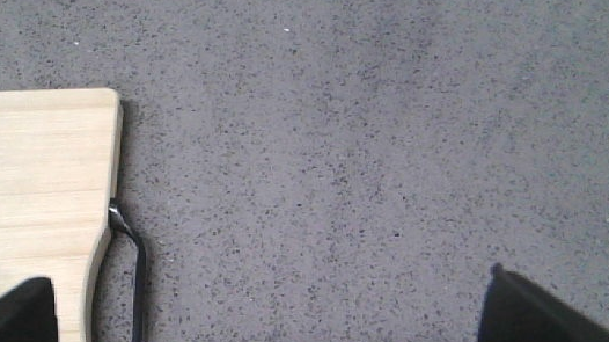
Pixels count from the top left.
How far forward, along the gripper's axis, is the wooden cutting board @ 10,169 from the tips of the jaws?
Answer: 8.2 inches more.
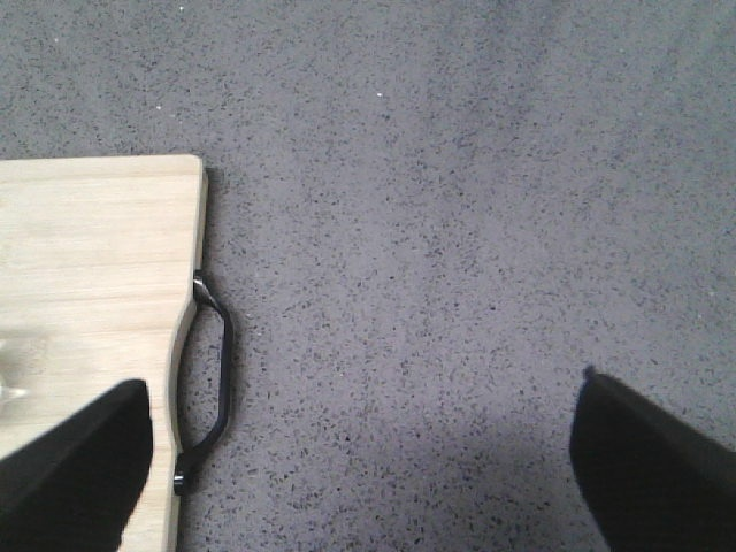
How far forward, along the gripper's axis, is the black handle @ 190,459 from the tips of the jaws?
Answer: 4.4 inches more.
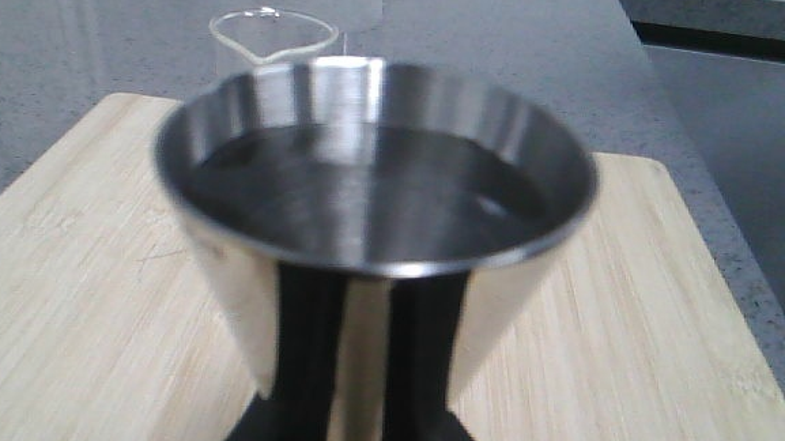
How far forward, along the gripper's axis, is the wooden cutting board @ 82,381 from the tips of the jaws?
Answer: 2.7 inches more.
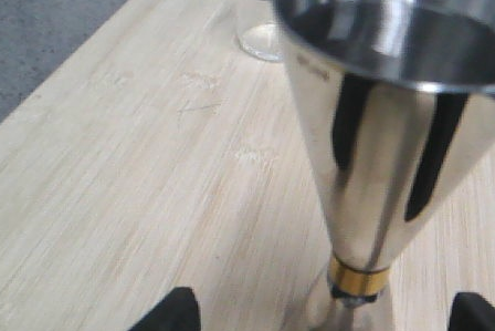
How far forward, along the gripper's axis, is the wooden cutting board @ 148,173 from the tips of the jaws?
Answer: 4.3 inches more.
